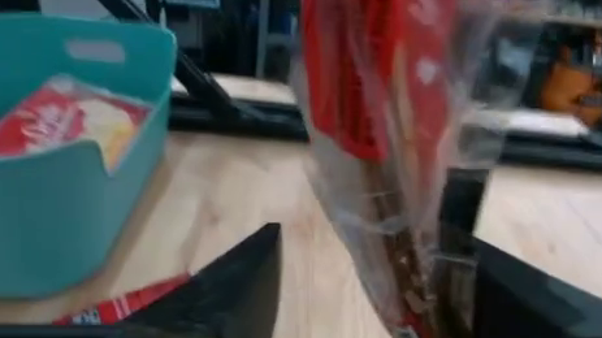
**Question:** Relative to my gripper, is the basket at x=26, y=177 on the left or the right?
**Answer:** left

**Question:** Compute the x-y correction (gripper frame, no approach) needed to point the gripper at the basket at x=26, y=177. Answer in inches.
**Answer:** left 6 / down 1

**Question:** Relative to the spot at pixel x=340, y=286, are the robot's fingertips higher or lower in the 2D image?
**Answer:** higher

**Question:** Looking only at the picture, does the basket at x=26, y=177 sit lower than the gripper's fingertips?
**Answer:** no

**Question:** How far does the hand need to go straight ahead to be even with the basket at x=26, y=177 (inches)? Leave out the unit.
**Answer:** 4

